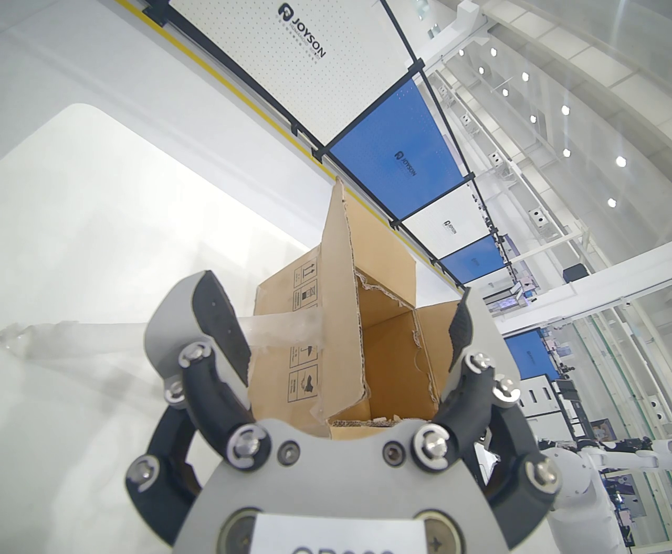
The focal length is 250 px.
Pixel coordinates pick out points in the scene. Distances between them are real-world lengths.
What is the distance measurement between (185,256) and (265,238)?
0.586ft

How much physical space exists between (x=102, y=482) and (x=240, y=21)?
7.720ft

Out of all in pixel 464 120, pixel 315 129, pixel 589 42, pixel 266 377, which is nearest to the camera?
pixel 266 377

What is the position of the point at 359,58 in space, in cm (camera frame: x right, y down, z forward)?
(13.4, -159.9, 175.9)

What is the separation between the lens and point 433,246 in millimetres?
3824

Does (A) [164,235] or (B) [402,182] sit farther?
(B) [402,182]

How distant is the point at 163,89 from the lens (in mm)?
1322

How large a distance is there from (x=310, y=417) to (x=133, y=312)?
0.248 m

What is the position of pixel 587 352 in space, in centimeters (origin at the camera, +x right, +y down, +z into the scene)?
(507.3, 154.2, 482.2)

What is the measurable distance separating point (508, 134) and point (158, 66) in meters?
7.312

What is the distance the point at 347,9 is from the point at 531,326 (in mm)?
5886

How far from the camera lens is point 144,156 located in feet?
1.271

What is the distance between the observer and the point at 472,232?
11.754 ft

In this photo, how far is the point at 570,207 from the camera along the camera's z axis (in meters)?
5.278

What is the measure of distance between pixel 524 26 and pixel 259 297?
786.5cm

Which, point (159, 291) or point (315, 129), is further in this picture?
point (315, 129)

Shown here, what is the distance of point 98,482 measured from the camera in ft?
0.685

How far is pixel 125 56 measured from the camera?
120.6 centimetres

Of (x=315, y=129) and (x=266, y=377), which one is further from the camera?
(x=315, y=129)

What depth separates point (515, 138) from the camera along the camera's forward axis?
231.48 inches

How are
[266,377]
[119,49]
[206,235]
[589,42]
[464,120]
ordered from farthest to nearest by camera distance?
[464,120]
[589,42]
[119,49]
[206,235]
[266,377]

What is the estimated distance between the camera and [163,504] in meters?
0.060

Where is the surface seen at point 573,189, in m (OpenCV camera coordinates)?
(5.184, -1.972, 5.267)
